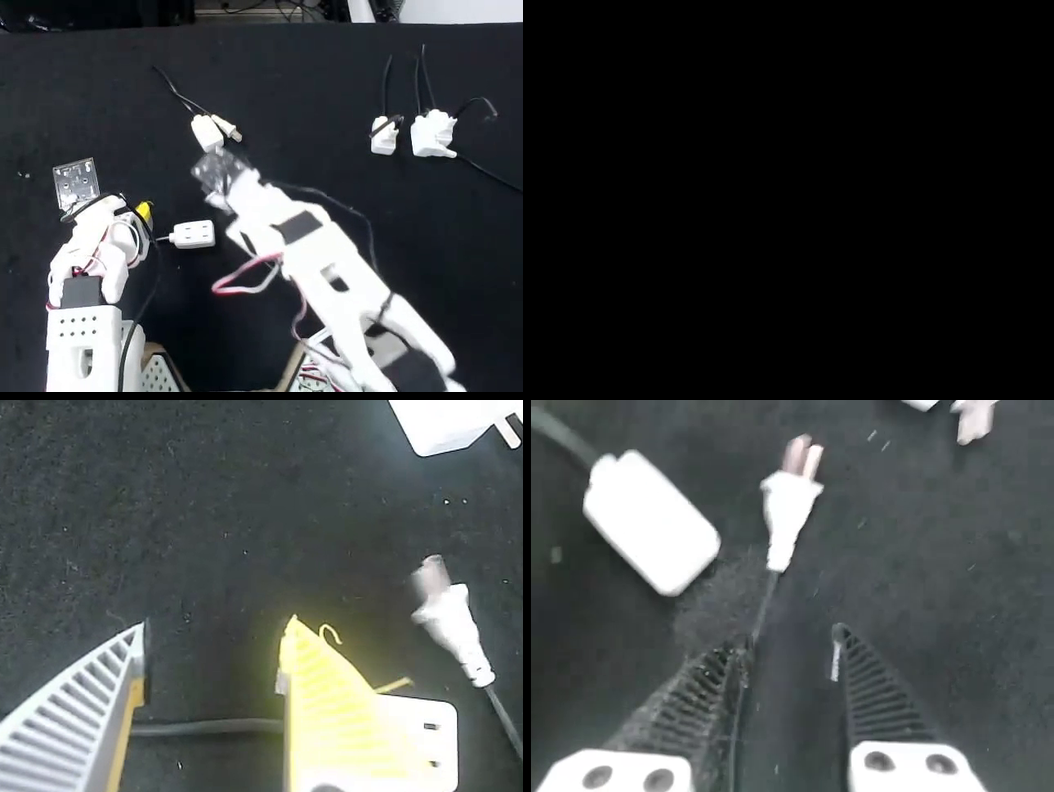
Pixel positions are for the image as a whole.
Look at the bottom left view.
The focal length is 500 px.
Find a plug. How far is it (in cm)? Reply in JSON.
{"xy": [450, 618], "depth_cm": 19.9}
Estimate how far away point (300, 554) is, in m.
0.201
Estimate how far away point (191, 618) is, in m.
0.185
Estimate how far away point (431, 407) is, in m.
0.211
